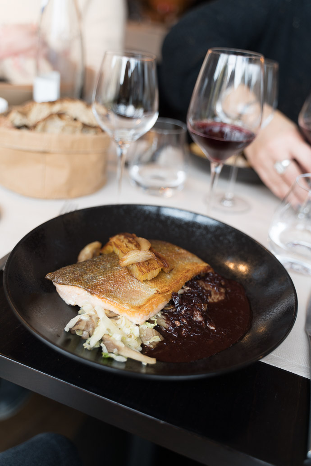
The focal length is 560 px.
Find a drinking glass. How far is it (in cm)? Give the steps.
Pixel: (226, 107)
Edge pixels: (208, 208), (237, 49)
Size in the image = √((237 − 208)² + (208 − 49)²) = 162 px
True size ≈ 19.3 cm
Depth = focal length × true size ÷ size in the image = 560 × 19.3 ÷ 162 = 66.7 cm
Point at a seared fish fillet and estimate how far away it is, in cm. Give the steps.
Pixel: (124, 285)
Edge pixels: (57, 290), (211, 269)
Size in the image = √((211 − 57)² + (290 − 269)²) = 155 px
True size ≈ 14.4 cm
Depth = focal length × true size ÷ size in the image = 560 × 14.4 ÷ 155 = 52.0 cm
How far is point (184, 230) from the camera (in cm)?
64.2
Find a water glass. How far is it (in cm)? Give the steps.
Pixel: (160, 159)
Edge pixels: (151, 193), (171, 119)
Size in the image = √((171 − 151)² + (193 − 119)²) = 77 px
True size ≈ 11.3 cm
Depth = focal length × true size ÷ size in the image = 560 × 11.3 ÷ 77 = 82.2 cm
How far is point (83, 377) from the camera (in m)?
0.467
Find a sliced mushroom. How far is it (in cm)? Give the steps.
Pixel: (125, 350)
Edge pixels: (102, 339), (154, 363)
Size in the image = √((154 − 102)² + (363 − 339)²) = 57 px
True size ≈ 4.8 cm
Depth = focal length × true size ÷ size in the image = 560 × 4.8 ÷ 57 = 47.2 cm
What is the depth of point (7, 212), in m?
0.698
